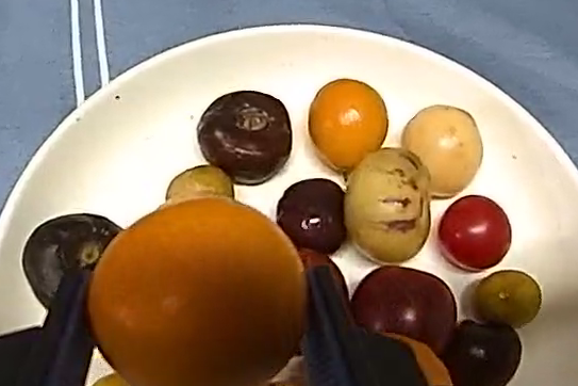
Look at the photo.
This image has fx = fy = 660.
To guard the dark red fruit at (405, 301) against a sideways collision with the orange fruit at (197, 295), on which side of the dark red fruit at (405, 301) should a bumper go, right or left?
left

With x increasing to the right across the image, is the x-coordinate of the orange fruit at (197, 295) less than that of the dark red fruit at (405, 301)?
yes

